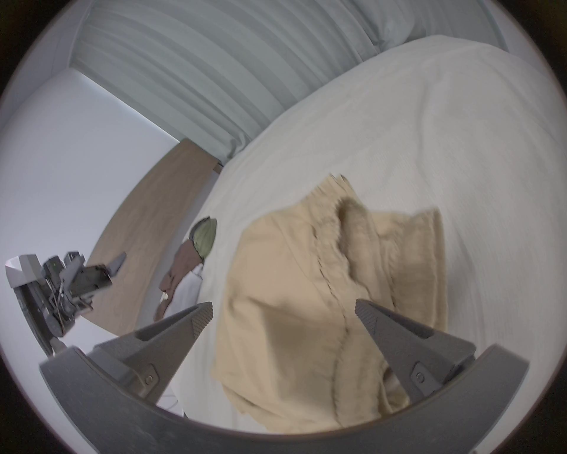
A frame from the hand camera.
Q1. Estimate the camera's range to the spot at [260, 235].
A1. 8.4 in

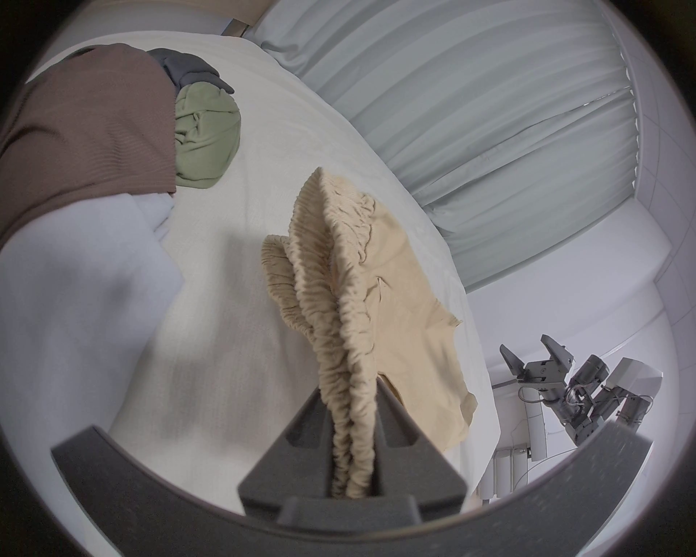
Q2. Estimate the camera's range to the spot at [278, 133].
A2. 10.0 in

